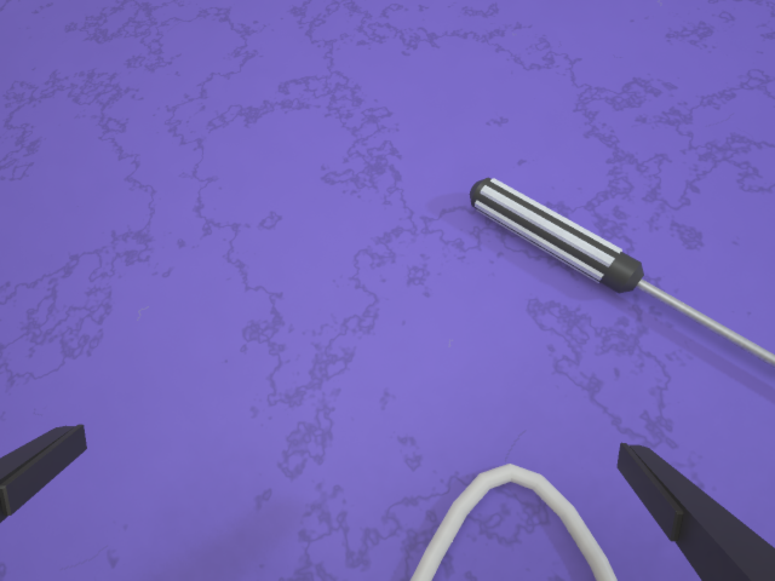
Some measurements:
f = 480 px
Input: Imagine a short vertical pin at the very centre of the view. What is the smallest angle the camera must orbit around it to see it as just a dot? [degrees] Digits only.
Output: 29
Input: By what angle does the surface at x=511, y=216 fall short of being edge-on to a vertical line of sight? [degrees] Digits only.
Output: 37
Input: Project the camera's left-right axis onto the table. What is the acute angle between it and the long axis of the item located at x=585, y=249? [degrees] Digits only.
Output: 41
